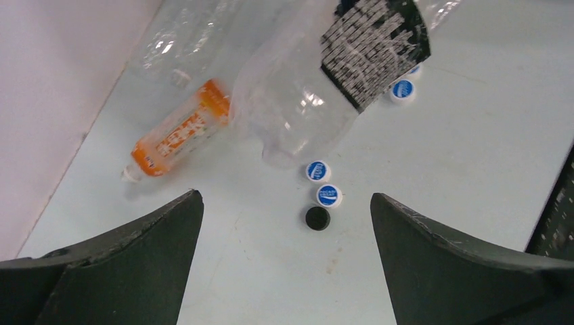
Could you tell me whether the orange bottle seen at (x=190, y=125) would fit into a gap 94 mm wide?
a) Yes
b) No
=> a)
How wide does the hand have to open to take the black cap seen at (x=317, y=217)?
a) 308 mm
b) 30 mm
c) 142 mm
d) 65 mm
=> b)
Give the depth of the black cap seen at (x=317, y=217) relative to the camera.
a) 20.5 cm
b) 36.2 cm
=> b)
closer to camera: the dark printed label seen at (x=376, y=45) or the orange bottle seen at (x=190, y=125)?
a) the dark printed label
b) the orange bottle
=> a)
